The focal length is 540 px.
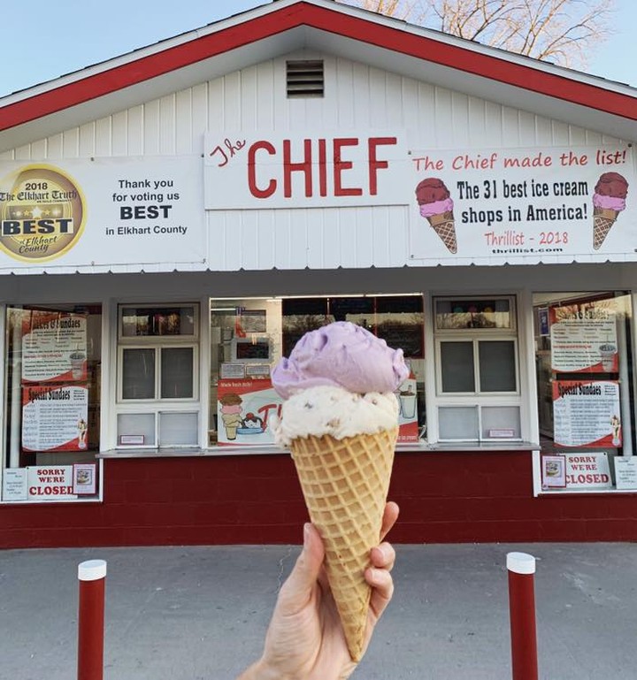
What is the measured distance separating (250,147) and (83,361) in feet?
10.1

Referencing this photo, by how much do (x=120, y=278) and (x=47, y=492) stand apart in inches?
98.3

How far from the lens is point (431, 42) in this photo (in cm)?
465

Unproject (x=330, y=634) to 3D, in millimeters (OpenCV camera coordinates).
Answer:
(40, 987, 1801)

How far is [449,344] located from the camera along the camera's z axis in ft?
19.8

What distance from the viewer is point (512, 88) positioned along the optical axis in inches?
184

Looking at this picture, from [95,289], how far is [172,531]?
2.75m

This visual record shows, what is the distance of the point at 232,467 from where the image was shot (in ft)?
18.9

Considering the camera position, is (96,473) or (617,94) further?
(96,473)

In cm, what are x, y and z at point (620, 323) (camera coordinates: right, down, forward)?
(336, -19, 598)

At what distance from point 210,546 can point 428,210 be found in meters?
4.05

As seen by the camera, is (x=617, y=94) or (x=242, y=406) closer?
(x=617, y=94)

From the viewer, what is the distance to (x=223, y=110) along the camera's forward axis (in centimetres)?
505

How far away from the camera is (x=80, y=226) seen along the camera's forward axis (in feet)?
15.5

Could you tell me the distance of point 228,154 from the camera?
484cm

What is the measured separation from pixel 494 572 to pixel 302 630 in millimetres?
3917

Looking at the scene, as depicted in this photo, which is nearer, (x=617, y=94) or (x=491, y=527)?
(x=617, y=94)

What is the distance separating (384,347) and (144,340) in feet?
15.4

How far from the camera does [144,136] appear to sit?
4.98 metres

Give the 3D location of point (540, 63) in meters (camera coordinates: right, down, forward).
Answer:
(1.92, -2.41, 4.67)

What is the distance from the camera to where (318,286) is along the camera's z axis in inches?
234
